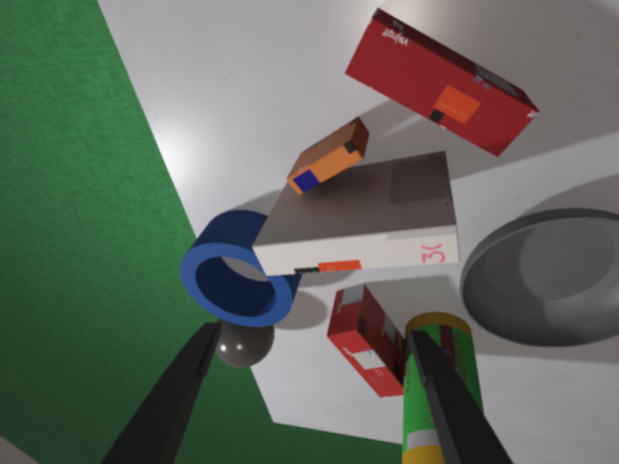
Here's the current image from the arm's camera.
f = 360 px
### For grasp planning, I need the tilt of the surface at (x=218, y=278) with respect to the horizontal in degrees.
90°

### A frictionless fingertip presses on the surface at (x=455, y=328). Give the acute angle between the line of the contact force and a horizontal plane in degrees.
1°

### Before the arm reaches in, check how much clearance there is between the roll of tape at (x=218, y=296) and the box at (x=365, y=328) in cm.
4 cm

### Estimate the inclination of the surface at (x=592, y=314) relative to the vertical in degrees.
38°

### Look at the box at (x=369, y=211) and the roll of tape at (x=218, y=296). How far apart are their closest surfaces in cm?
3 cm

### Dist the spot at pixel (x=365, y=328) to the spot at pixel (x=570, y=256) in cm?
17 cm

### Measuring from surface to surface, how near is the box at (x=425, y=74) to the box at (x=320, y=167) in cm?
3 cm

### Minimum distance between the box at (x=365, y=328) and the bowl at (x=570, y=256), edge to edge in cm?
8 cm

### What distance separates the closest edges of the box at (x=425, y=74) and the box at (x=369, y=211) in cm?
2 cm

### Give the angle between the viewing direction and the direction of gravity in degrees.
40°

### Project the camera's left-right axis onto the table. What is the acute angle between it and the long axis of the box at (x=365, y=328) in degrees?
56°

